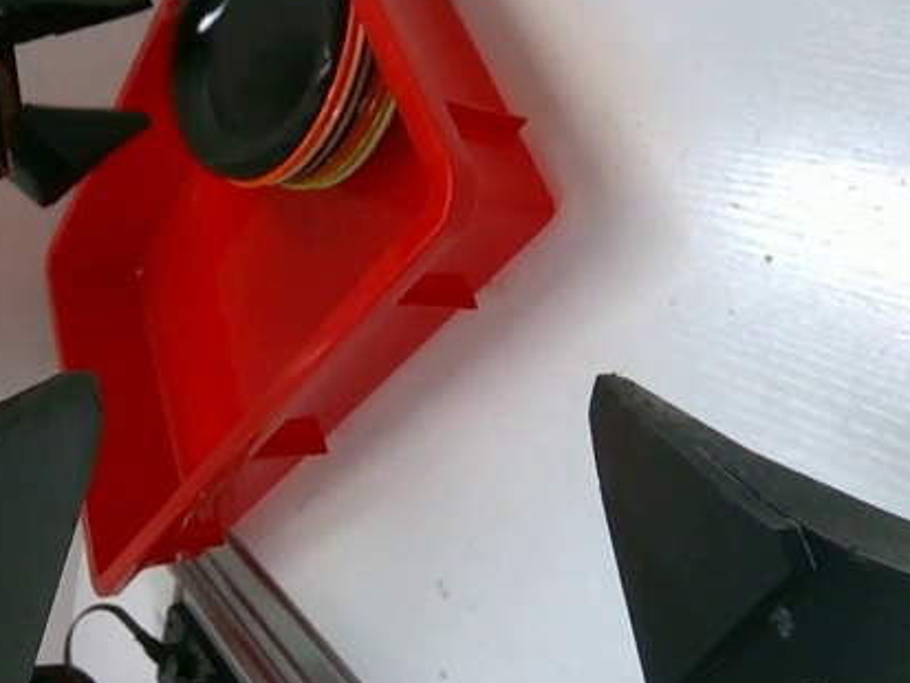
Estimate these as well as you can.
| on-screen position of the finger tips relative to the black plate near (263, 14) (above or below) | below |
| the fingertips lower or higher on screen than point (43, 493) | higher |
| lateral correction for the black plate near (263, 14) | left |
